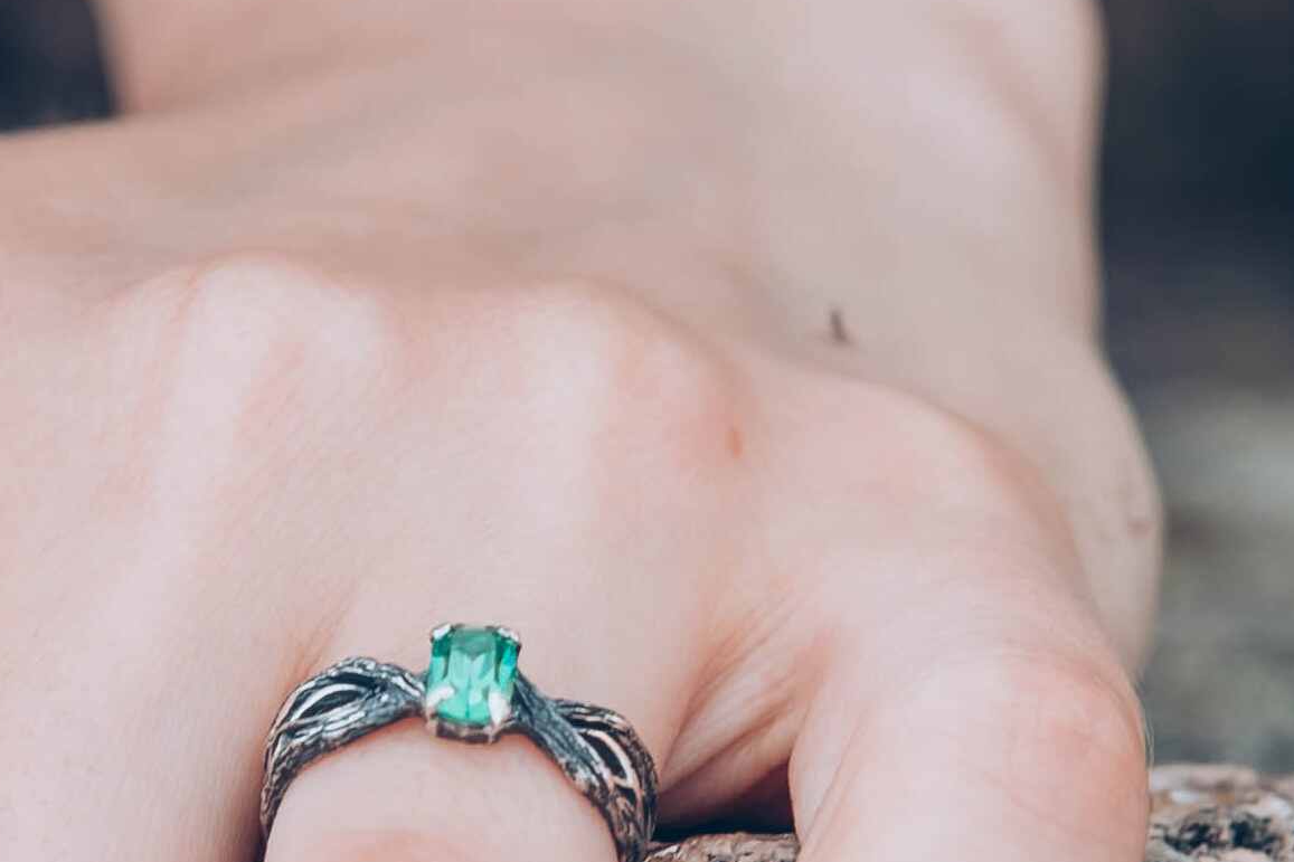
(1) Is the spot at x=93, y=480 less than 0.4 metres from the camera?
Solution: Yes.
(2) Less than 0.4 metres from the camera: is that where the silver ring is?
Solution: Yes.
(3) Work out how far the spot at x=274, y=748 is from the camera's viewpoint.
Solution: Depth: 0.192 metres.
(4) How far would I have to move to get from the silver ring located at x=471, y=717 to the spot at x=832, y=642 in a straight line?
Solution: They're about 0.025 metres apart.
